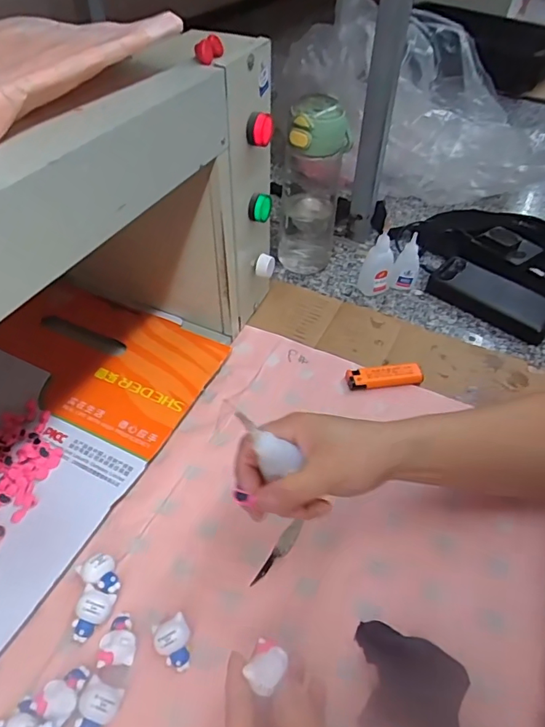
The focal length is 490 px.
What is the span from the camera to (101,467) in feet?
1.439

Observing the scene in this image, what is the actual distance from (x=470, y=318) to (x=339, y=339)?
0.170 meters

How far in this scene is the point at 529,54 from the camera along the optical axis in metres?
0.982

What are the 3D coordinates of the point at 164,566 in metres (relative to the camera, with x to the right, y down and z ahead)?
(-0.086, 0.163, 0.392)

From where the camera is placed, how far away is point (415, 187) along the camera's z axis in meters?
0.794

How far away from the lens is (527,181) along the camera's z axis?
2.427 feet

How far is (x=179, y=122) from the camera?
0.357m

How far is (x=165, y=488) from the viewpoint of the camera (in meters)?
0.438

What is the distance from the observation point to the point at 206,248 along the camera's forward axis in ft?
1.585

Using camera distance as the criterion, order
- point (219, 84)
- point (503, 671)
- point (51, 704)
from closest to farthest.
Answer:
point (51, 704) → point (503, 671) → point (219, 84)

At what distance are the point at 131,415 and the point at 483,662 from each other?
357 millimetres

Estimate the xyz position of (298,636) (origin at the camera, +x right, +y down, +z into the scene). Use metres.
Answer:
(0.019, 0.205, 0.368)

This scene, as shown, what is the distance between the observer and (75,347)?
21.55 inches

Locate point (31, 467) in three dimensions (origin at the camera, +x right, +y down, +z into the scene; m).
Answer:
(-0.213, 0.092, 0.433)

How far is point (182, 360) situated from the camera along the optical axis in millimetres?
527

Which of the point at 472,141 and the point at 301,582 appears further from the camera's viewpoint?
the point at 472,141

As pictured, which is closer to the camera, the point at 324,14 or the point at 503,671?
the point at 503,671

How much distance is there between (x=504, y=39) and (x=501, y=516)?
922mm

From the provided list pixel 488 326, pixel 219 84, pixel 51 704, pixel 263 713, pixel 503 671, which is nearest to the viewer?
pixel 263 713

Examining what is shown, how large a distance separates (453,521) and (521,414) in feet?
0.354

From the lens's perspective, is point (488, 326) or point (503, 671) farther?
point (488, 326)

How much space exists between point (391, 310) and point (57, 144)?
1.447ft

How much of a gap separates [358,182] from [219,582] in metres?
0.607
